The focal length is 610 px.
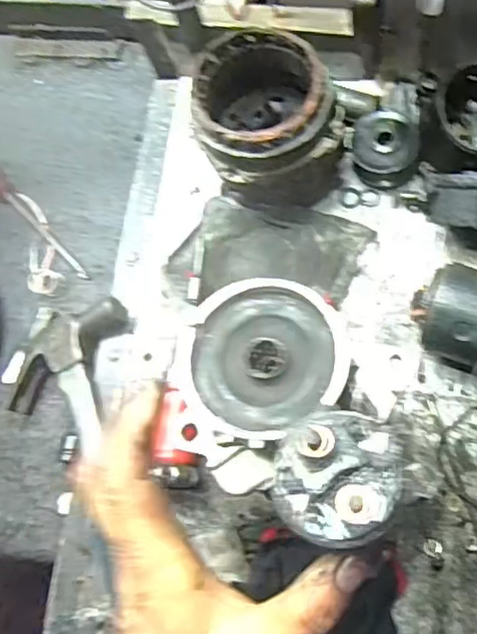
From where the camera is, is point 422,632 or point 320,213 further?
point 320,213

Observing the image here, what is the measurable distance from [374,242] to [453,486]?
0.806 ft

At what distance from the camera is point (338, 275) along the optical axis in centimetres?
58.5

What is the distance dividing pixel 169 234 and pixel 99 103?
221 millimetres

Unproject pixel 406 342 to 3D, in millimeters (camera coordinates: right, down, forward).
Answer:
(160, 25, 551)

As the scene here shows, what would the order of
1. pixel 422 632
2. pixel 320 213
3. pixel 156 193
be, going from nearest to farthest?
pixel 422 632 < pixel 320 213 < pixel 156 193

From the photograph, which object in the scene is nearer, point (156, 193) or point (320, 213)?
point (320, 213)

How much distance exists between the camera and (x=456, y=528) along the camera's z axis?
48.4 cm

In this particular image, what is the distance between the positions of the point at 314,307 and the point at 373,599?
0.294m

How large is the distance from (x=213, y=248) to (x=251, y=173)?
9.2cm

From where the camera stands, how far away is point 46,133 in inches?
30.70

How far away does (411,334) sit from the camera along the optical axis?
55.4cm

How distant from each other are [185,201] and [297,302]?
0.367m

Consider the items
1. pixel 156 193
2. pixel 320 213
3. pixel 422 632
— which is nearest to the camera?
pixel 422 632

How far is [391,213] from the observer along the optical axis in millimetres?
598

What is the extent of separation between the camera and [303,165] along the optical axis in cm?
54.9

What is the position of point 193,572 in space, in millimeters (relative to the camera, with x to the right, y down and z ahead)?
(-16, 109, 265)

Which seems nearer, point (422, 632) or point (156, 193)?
point (422, 632)

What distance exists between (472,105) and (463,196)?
16.7cm

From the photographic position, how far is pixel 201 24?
0.607m

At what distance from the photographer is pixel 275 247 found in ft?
1.985

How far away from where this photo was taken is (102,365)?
61.5 cm

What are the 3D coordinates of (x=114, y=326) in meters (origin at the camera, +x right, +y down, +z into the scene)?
(-0.111, 0.011, 0.625)
